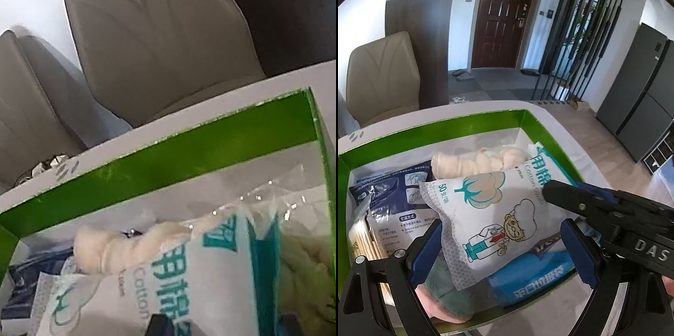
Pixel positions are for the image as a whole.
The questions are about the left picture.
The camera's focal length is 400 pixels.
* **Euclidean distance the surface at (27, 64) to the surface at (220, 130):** 43.1 in.
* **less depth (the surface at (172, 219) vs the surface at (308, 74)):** The surface at (172, 219).
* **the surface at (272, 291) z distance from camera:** 4.5 in.
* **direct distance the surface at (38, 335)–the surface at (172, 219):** 4.7 in.
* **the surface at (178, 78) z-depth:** 41.8 in.
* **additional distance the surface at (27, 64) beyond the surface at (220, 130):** 37.0 in.
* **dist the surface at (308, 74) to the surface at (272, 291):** 10.2 in.
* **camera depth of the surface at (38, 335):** 6.0 in.
